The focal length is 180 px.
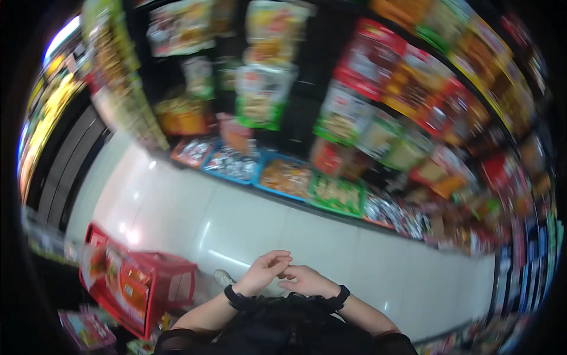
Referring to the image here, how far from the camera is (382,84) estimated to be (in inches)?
17.98

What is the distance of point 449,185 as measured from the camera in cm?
74.7

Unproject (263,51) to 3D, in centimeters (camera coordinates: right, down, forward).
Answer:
(-9.3, -39.9, 45.7)

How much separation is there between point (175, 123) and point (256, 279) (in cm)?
99.1

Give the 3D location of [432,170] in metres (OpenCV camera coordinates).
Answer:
(0.718, -0.046, 0.730)

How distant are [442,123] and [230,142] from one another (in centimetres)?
100.8

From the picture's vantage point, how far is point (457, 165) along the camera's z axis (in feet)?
2.02

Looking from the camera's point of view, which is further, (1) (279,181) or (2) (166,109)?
(1) (279,181)

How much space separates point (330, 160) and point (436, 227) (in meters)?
1.16

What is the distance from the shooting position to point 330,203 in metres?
1.18

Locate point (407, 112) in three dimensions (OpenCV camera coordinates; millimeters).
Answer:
(398, -235, 512)

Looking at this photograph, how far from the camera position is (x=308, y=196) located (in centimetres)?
113.9

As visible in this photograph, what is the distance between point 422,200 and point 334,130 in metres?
0.88

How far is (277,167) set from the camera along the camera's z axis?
48.11 inches

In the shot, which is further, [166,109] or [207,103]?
[207,103]

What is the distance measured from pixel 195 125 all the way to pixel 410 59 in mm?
1140

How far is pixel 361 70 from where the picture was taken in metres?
0.46

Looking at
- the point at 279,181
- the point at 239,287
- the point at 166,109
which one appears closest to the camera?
the point at 239,287

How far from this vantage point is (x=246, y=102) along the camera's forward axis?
63.9cm

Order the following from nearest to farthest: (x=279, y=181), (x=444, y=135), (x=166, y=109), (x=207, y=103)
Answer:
1. (x=444, y=135)
2. (x=166, y=109)
3. (x=207, y=103)
4. (x=279, y=181)

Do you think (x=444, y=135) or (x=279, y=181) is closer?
(x=444, y=135)

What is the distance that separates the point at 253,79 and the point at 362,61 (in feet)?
1.24

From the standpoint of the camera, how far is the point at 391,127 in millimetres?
624
